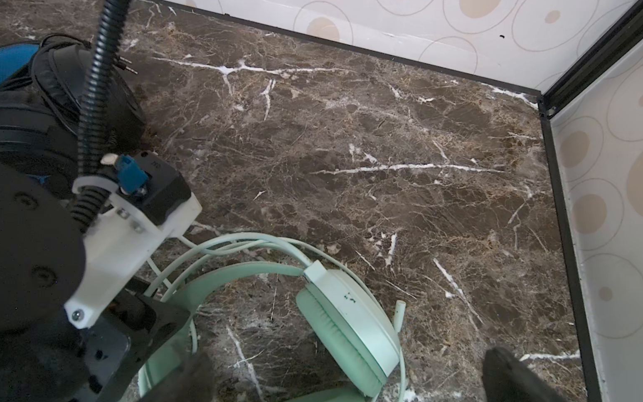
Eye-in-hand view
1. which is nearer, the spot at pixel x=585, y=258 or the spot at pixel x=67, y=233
spot at pixel x=67, y=233
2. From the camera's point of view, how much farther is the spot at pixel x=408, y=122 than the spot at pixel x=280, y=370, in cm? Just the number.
12.6
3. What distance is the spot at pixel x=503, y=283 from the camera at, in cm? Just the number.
31.8
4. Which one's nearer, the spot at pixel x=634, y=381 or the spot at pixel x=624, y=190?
spot at pixel x=634, y=381
